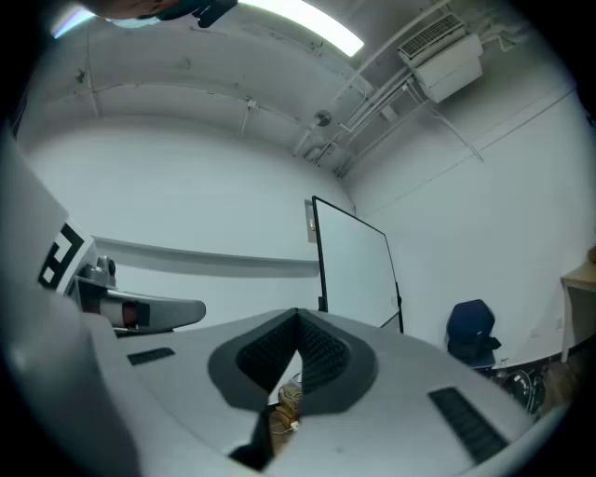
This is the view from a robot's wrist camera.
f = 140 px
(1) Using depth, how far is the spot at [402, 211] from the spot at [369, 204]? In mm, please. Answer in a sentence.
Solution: distance from the spot at [402, 211] to the spot at [369, 204] is roughly 532 mm
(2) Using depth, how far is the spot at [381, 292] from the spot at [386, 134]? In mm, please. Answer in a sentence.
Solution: distance from the spot at [381, 292] to the spot at [386, 134] is roughly 2200 mm
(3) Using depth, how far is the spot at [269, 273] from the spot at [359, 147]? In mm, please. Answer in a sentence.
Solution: distance from the spot at [269, 273] to the spot at [359, 147] is roughly 2425 mm
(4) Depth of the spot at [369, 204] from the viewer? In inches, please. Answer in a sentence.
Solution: Relative to the camera, the spot at [369, 204] sits at a depth of 76.9 in.
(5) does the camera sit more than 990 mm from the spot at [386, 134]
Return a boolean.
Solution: True
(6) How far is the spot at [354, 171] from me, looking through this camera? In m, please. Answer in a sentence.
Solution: In camera coordinates, the spot at [354, 171] has a depth of 2.229 m.
